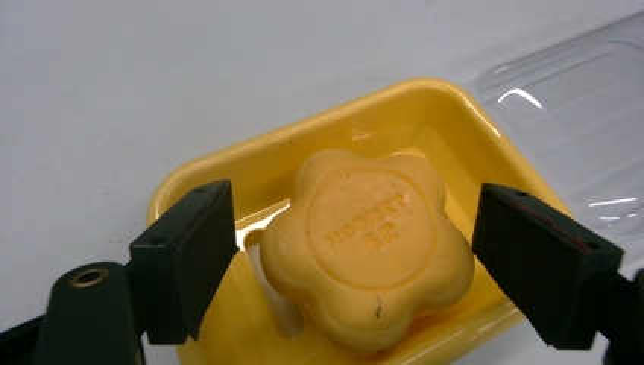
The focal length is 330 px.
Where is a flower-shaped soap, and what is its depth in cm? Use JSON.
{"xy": [365, 251], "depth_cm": 9.2}
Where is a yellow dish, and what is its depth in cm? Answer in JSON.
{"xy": [419, 117], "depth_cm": 14.2}
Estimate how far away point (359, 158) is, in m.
0.109
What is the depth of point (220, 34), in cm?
19.7
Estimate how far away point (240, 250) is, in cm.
13.1
